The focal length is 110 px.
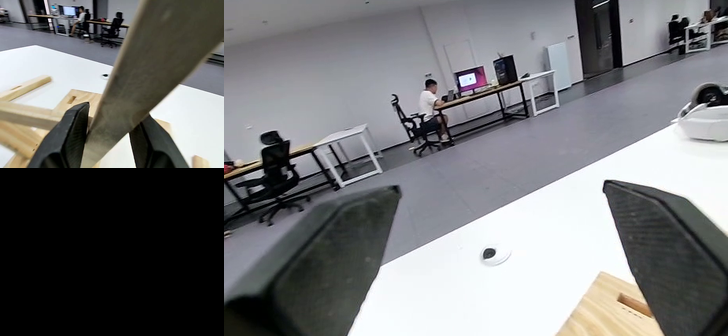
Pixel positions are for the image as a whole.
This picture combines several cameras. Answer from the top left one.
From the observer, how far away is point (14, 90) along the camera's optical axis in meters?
0.30

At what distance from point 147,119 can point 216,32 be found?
49 millimetres

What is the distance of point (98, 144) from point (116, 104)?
0.04 metres

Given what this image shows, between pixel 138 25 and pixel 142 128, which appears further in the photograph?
pixel 142 128

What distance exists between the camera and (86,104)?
0.271 ft

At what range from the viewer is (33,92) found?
12.91 inches

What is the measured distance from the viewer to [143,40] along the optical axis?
0.136ft

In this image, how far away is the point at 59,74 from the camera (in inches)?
16.32

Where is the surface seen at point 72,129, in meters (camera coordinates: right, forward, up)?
(-0.022, 0.060, -0.021)

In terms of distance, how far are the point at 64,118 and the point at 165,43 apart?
65mm

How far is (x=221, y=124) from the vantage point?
0.27m

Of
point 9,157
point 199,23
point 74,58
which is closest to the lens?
point 199,23

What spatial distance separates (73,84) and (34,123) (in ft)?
0.92

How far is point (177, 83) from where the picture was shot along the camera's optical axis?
48 mm

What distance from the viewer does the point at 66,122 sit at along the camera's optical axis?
0.206 feet

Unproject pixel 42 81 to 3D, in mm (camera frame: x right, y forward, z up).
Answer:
(-229, 358, 38)

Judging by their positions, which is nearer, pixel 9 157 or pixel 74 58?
pixel 9 157
